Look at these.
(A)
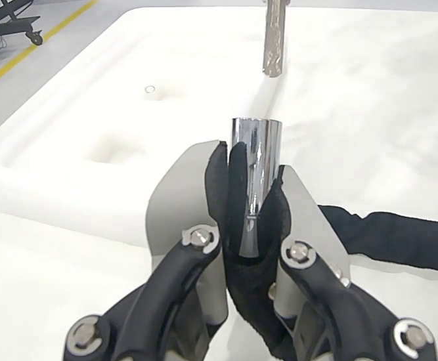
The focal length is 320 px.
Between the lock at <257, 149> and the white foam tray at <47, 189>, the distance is 18.6cm.
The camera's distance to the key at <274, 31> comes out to 11.4cm.
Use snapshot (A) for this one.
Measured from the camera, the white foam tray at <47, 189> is 23.8cm away.
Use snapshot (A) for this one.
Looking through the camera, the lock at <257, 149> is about 11.4cm away.
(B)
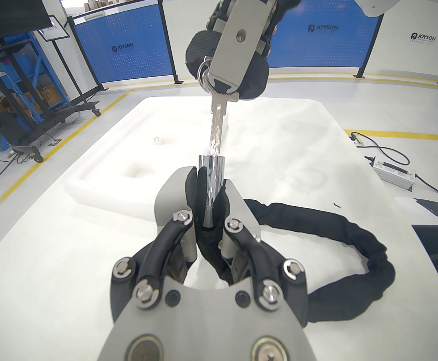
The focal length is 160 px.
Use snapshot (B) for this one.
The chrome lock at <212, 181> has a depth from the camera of 11.0cm.
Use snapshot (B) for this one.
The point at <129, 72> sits 277.0cm from the camera.
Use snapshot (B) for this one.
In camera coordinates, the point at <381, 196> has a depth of 24.2cm.
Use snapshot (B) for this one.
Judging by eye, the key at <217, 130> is 11.4cm from the camera.
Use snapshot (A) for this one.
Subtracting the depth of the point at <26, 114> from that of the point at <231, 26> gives 11.7cm.
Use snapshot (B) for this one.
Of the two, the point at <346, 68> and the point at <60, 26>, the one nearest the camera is the point at <60, 26>.
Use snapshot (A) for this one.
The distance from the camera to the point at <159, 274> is 8.1cm.
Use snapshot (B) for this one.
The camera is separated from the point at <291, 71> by 245.2cm.
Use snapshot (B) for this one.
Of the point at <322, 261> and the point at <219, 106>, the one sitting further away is the point at <322, 261>.
